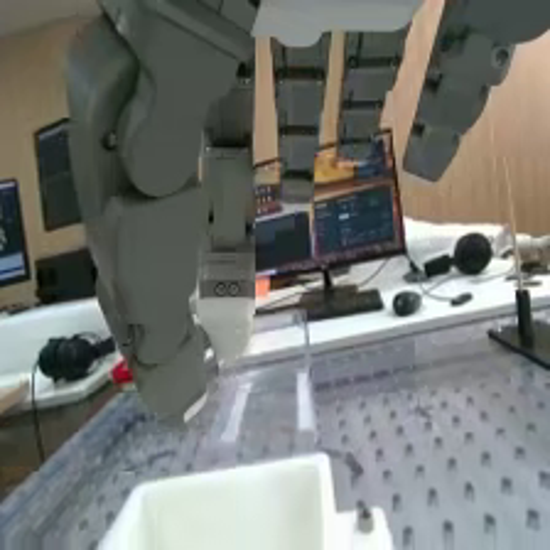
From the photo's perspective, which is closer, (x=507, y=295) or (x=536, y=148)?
(x=507, y=295)

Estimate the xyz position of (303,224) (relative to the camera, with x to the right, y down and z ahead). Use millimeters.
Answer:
(84, -126, 1145)

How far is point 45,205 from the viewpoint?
1.39 m

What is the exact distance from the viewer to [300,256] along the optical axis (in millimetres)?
1143

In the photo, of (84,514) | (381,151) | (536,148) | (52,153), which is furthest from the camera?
(536,148)

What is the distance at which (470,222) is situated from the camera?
254.2 cm

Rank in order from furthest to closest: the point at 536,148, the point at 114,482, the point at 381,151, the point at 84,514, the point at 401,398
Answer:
the point at 536,148 > the point at 381,151 > the point at 401,398 > the point at 114,482 > the point at 84,514

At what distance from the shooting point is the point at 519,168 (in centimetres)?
253.5

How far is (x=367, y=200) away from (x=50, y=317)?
1.06 metres

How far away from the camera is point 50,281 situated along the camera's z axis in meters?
1.22

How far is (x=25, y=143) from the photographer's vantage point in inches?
108.96

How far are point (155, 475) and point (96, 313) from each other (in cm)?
88.3

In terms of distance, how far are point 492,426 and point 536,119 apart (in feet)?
9.90

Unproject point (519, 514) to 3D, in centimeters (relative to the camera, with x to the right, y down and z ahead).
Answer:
(14.2, 10.7, 19.8)

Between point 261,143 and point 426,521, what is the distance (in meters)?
2.69

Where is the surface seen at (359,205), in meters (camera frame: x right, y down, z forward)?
(0.267, -0.171, 1.107)

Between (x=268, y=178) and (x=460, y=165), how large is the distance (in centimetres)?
198.2

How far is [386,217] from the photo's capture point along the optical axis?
108.8 cm

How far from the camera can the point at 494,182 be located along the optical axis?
253.4 centimetres

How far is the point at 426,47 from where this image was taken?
2495 mm

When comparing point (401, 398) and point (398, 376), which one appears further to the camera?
point (398, 376)

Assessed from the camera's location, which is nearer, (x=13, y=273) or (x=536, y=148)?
(x=13, y=273)

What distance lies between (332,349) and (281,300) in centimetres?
47.0
